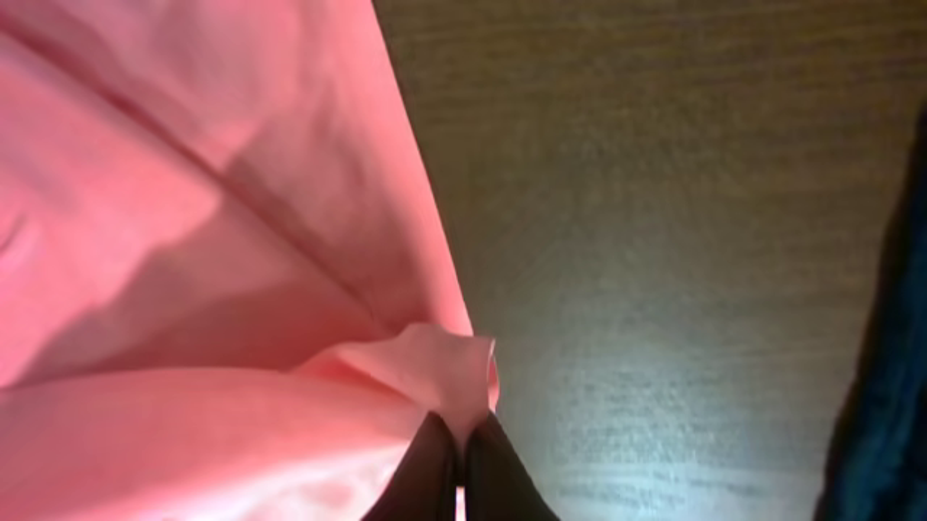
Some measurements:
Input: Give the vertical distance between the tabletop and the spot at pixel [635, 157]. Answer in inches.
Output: around 0.0 inches
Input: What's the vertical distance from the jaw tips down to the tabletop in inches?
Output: around 3.8 inches
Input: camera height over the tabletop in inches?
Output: around 7.2 inches
